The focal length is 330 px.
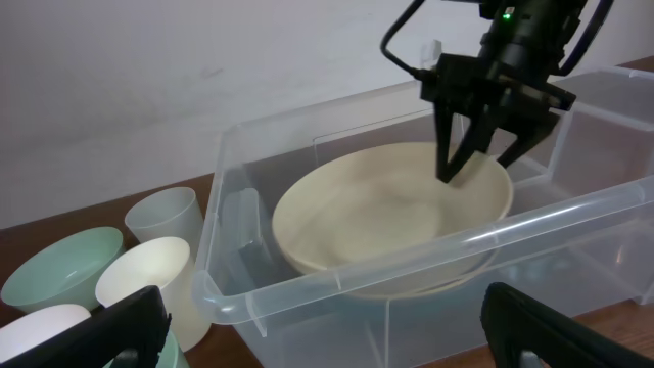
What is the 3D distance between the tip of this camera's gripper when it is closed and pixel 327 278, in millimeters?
70

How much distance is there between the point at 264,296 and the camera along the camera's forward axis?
16.2 centimetres

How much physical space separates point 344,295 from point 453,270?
6.4 centimetres

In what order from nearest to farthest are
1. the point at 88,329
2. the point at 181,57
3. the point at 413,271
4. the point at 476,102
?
the point at 88,329 < the point at 413,271 < the point at 476,102 < the point at 181,57

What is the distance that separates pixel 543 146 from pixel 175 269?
0.45 m

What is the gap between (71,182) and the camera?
575 millimetres

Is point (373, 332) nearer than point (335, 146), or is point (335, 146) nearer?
point (373, 332)

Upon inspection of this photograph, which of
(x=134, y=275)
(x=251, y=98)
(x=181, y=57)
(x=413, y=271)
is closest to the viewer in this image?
(x=413, y=271)

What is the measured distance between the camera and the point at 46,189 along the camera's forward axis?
1.880 feet

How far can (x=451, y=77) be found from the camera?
0.26 m

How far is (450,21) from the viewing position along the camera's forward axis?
58.8 centimetres

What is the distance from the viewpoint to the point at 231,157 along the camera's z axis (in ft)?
1.00

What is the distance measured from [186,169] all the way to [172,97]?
0.13 m

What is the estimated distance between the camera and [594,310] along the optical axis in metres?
0.25

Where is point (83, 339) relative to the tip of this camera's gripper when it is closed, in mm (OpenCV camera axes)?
(-47, -3, -31)

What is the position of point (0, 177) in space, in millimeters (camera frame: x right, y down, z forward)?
(-547, -13, 548)

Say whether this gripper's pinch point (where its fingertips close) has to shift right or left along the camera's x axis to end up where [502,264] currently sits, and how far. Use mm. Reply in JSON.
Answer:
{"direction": "right", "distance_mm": 103}

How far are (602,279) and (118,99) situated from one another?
2.118ft

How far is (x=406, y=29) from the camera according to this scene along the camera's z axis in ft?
1.89

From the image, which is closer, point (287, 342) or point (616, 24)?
point (287, 342)

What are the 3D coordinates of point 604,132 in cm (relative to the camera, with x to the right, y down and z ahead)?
(27.8, -5.3, 33.0)

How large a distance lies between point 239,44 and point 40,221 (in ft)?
1.55

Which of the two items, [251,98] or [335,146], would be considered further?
[251,98]

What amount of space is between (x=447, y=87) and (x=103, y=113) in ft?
1.76

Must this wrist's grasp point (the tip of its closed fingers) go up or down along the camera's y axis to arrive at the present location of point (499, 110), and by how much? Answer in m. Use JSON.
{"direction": "up", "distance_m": 0.087}

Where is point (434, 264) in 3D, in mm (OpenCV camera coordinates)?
(53, 40, 166)

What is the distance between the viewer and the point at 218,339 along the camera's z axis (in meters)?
0.29
